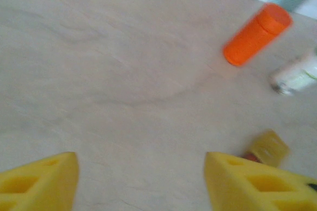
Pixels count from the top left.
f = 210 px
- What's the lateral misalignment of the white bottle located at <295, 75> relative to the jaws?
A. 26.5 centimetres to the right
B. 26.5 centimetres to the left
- A. 26.5 centimetres to the right
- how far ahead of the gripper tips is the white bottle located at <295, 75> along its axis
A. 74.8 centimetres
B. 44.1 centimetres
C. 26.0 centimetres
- C. 26.0 centimetres
